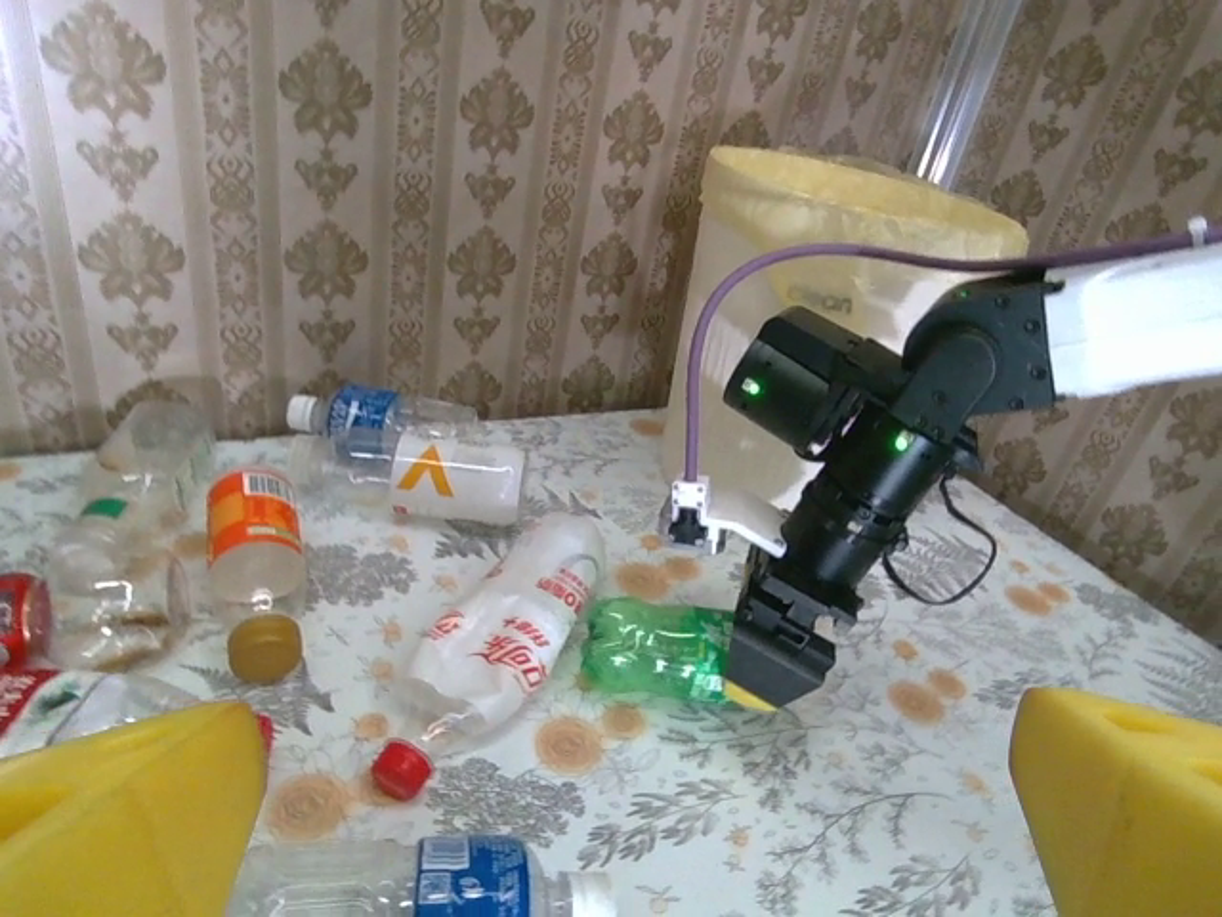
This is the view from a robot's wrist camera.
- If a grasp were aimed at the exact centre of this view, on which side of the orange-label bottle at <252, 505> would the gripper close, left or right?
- Right.
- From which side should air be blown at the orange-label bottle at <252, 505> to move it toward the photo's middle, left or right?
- Left.
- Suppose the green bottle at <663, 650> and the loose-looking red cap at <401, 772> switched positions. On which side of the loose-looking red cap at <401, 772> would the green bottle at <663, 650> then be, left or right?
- Left.
